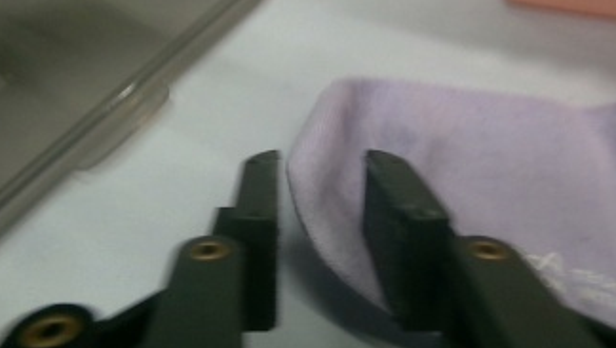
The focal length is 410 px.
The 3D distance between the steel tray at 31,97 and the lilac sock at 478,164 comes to 16.4 centimetres.
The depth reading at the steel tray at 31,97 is 15.9 centimetres.
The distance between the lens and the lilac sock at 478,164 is 10.3 centimetres.
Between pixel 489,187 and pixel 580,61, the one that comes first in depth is pixel 489,187.
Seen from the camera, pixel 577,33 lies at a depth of 15.1 centimetres.
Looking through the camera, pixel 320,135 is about 10.4 centimetres away.
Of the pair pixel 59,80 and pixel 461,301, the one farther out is pixel 59,80.
